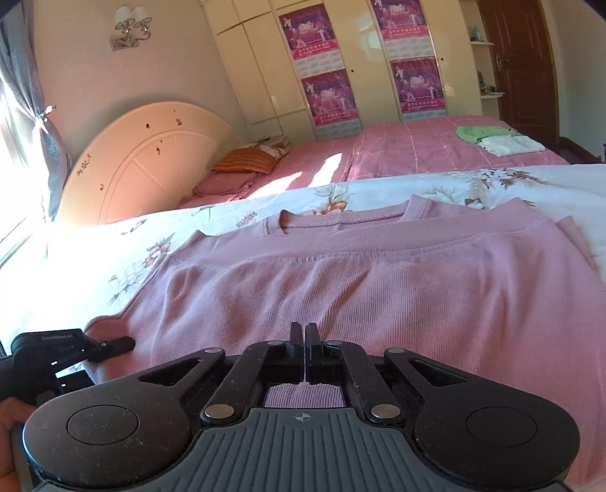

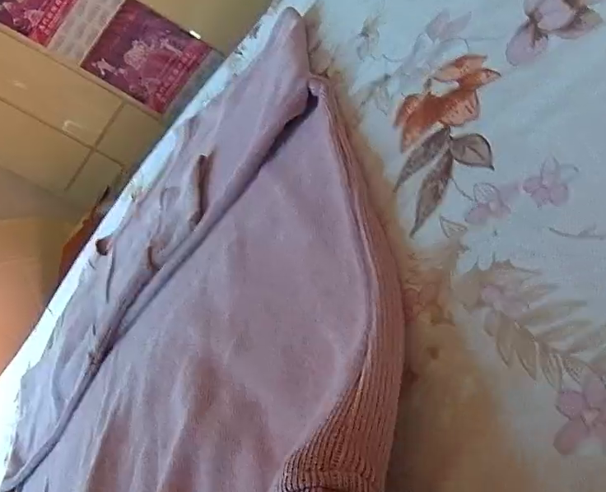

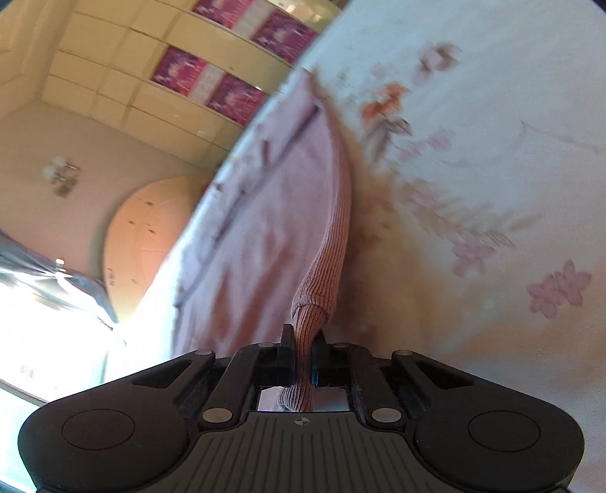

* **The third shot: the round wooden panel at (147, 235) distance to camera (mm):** 1717
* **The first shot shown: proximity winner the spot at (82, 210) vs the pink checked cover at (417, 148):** spot at (82, 210)
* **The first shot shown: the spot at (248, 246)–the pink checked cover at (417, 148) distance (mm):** 1126
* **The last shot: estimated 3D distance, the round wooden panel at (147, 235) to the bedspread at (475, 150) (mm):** 1941
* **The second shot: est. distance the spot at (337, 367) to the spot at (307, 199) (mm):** 122
